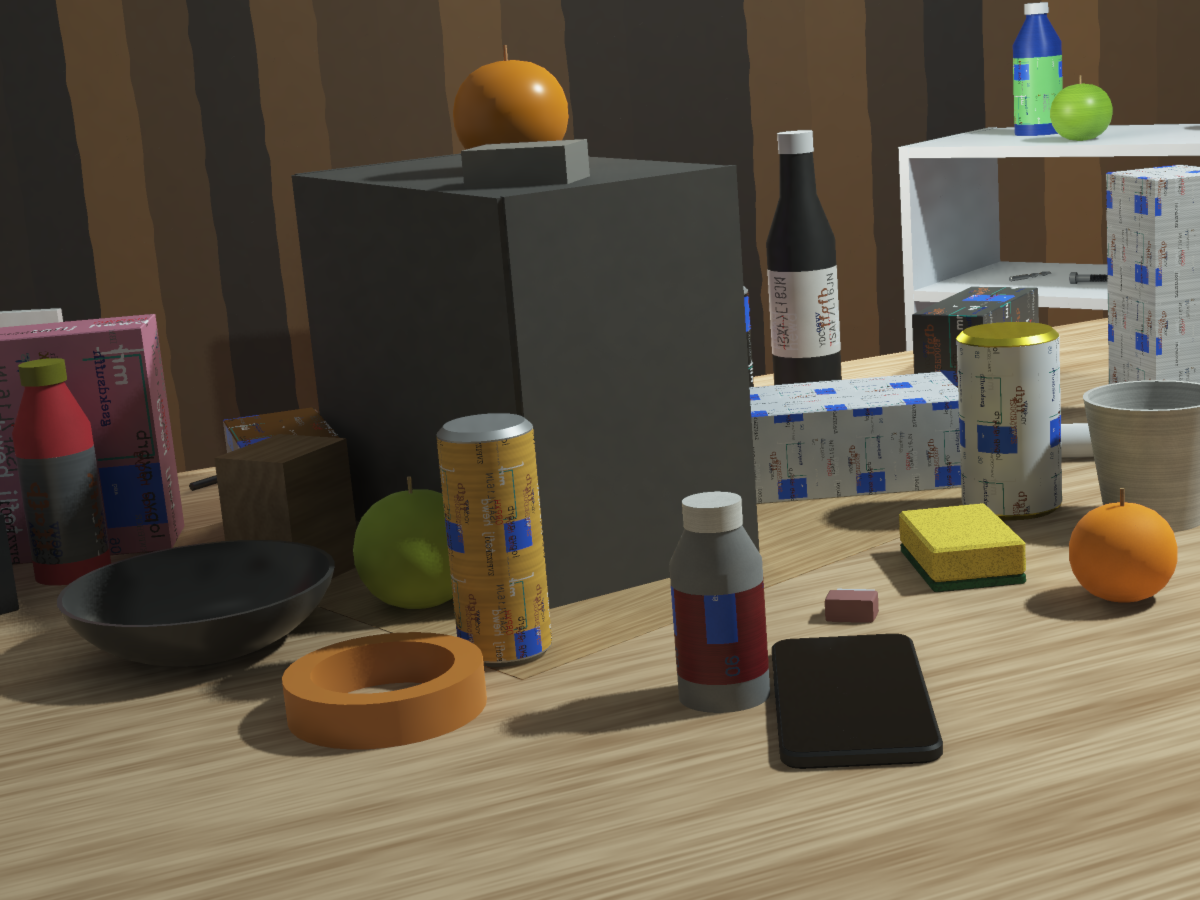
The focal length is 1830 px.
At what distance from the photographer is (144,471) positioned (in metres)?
1.280

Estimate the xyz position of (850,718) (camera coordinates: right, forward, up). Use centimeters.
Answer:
(12.1, 88.4, -13.0)

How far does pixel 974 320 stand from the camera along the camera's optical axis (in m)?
1.527

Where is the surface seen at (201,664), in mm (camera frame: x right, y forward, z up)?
(-228, 1047, -123)

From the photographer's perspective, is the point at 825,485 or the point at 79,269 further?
the point at 79,269

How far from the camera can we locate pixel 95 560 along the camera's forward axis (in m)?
1.241

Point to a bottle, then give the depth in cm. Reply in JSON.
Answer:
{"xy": [802, 272], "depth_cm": 156.6}

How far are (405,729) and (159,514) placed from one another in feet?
1.442

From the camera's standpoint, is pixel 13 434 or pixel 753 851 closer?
pixel 753 851

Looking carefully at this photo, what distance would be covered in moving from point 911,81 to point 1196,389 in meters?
2.975

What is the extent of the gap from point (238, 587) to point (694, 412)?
30.6 centimetres

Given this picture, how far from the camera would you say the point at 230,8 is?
12.657 feet

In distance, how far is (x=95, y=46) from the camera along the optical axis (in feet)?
12.623

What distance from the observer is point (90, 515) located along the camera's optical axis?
1235 mm

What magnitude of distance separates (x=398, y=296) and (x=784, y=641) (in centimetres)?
36.5

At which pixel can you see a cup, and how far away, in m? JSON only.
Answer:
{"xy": [1148, 446], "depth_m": 1.135}

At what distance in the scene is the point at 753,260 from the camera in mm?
4099

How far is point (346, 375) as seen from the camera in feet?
4.250

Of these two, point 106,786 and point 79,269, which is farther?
point 79,269
